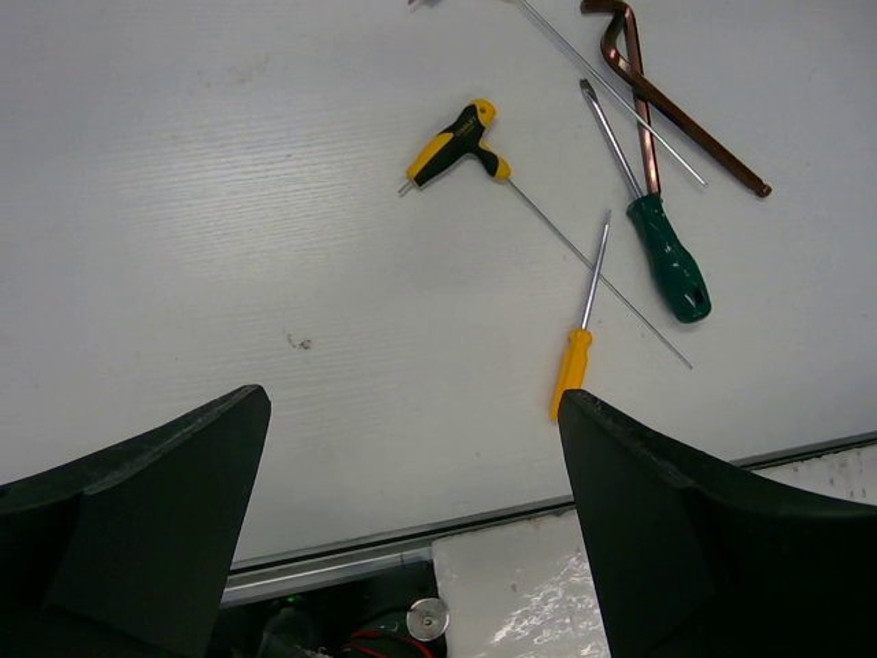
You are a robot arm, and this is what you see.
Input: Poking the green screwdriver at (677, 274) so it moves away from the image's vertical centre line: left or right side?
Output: left
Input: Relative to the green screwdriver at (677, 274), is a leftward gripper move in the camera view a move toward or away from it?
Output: away from
